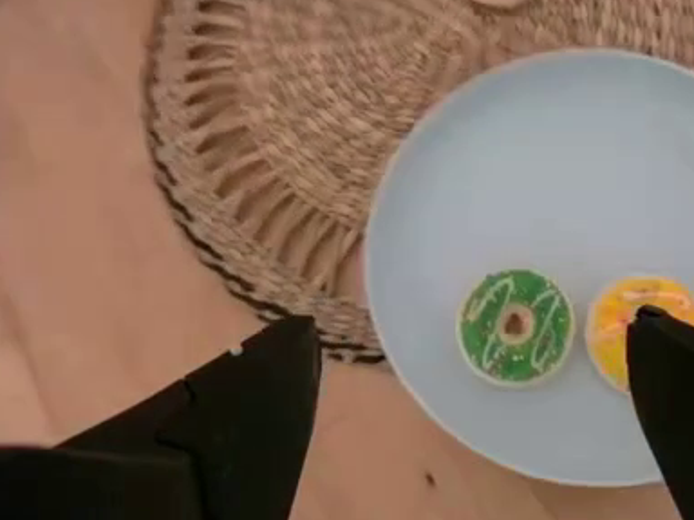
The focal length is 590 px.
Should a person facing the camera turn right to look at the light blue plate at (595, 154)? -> no
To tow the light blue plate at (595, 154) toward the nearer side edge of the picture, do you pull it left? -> no
